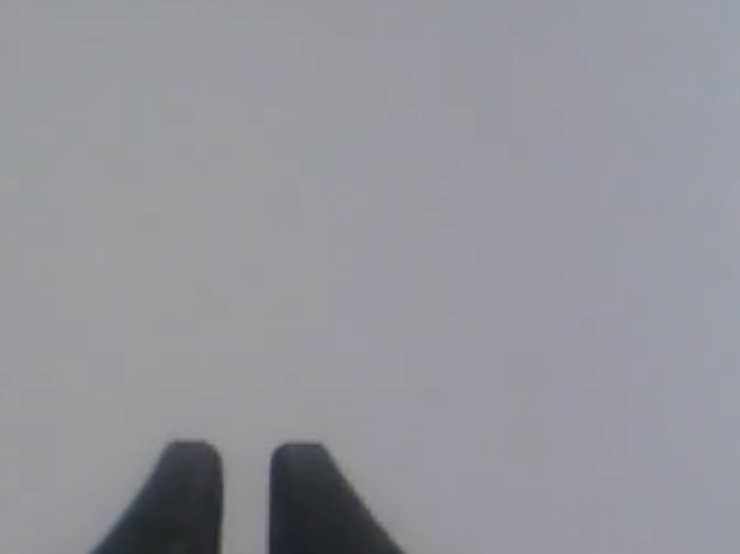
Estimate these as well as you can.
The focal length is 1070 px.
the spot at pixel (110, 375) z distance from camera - 0.505 m
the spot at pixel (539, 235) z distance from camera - 0.521 m
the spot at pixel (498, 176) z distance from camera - 0.514 m
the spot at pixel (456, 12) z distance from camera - 0.501 m
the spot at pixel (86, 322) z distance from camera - 0.499 m
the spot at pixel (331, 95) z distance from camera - 0.498 m
